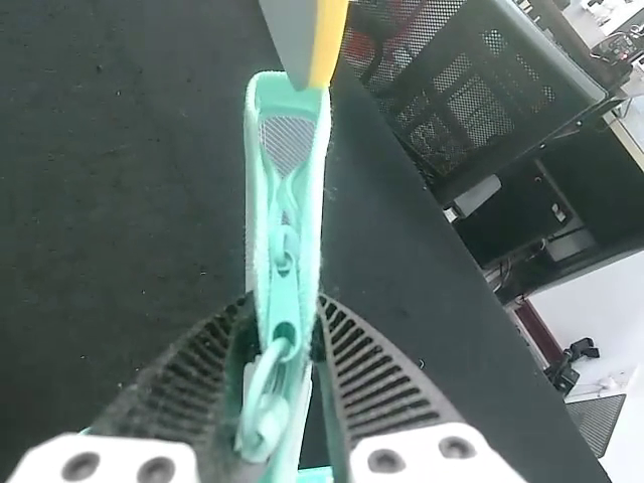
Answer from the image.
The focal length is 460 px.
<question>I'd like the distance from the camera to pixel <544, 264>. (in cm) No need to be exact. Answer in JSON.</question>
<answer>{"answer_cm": 169}</answer>
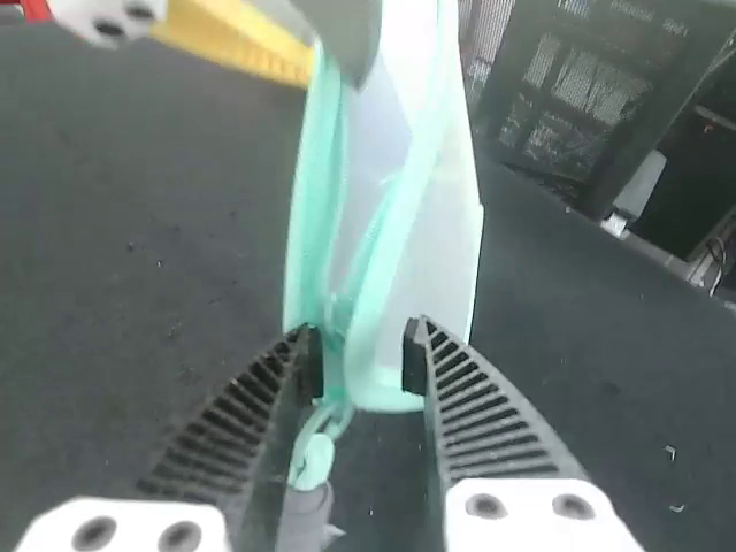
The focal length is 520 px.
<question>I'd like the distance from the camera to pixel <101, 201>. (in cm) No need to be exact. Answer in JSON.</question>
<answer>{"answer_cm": 39}</answer>
